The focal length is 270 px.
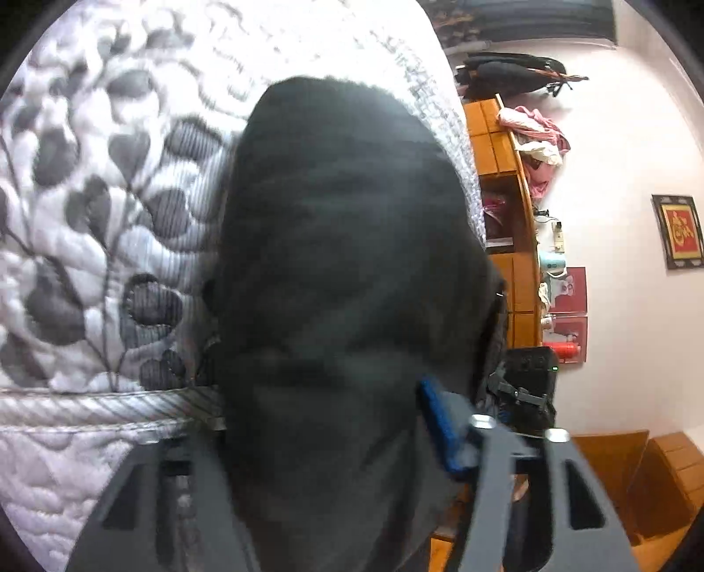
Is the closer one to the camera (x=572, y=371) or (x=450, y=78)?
(x=450, y=78)

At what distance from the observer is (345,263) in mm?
76

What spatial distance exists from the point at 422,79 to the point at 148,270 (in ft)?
1.67

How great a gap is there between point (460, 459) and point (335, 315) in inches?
2.33

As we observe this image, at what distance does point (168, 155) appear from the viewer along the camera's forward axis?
7.5cm

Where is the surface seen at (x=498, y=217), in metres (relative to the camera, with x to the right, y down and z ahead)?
(1.150, -0.632, 1.819)

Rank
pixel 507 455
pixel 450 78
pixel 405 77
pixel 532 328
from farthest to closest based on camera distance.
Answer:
pixel 532 328 > pixel 450 78 > pixel 405 77 > pixel 507 455

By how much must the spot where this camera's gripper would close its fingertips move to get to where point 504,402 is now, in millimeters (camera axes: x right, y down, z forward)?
(216, 113, 186)

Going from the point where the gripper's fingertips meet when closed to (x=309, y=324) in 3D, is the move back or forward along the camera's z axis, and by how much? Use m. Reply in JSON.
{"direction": "back", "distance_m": 0.060}

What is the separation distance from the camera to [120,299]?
0.223 feet

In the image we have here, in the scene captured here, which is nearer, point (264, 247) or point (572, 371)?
point (264, 247)

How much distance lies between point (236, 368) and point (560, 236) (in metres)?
2.52

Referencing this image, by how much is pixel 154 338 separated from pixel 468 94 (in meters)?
2.83

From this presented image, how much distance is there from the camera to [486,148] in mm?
1732

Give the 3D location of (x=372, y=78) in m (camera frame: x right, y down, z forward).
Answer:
(0.020, -0.219, 0.201)

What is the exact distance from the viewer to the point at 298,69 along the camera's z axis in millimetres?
125

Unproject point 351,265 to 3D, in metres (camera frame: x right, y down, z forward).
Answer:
(0.000, -0.009, 0.077)

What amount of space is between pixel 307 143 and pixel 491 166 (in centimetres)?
221.5

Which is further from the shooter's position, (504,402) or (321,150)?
(504,402)

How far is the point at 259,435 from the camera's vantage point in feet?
0.22

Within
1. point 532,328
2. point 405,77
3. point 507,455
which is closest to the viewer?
point 507,455

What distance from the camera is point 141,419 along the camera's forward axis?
0.242ft

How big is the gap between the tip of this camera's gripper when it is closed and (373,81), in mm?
261

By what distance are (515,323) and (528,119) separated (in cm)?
169.6

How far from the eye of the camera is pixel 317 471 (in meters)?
0.07

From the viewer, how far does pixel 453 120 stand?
19.60 inches

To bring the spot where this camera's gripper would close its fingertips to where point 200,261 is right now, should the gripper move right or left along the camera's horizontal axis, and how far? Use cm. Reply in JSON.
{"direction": "left", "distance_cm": 5.9}
